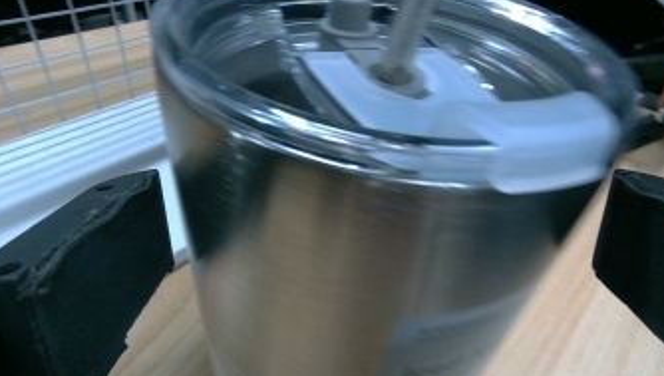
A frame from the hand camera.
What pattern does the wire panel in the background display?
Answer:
The wire panel displays a grid pattern of crossing wires with rectangular openings.
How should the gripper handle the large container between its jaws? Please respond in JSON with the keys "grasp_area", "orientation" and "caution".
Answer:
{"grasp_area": "the sides of the body, below the lid", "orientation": "upright", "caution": "Grip firmly but gently, as the smooth surface may slip and any contents may spill."}
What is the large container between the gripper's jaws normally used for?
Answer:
It is normally used for holding a beverage.
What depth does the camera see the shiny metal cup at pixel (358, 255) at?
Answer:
7.5 cm.
